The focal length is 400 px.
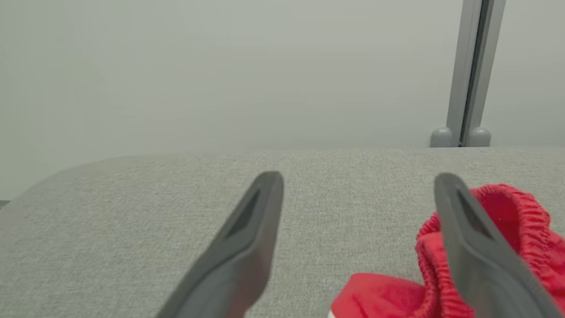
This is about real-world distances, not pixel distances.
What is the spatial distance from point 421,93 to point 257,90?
0.286 metres

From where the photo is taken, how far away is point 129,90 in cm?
76.1

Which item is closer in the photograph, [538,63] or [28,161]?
[538,63]

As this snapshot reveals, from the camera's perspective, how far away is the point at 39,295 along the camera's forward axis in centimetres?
28.9

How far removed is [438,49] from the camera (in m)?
0.620

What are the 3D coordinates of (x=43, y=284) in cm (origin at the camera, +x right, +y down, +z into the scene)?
(-15.5, 8.3, 29.9)

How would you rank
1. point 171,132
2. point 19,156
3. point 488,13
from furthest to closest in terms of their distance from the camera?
point 19,156 > point 171,132 > point 488,13

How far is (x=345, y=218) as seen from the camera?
0.305 metres

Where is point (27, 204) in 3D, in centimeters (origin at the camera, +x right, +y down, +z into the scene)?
(-22.9, 4.2, 41.6)

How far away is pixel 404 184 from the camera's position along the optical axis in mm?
338

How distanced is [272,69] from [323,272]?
1.603ft

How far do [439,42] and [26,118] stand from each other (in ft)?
2.462

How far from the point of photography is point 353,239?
0.283m

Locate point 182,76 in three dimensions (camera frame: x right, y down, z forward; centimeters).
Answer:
(-16.4, -14.0, 72.9)

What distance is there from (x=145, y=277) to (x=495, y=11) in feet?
1.959

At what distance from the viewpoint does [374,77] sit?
667mm

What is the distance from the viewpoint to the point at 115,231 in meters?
0.337

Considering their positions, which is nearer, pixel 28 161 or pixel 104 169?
pixel 104 169

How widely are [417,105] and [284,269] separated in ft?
1.645

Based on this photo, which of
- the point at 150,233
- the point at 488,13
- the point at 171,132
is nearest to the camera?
the point at 150,233

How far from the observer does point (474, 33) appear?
0.599 meters

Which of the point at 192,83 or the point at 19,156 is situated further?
the point at 19,156

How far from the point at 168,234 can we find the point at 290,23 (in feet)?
1.420
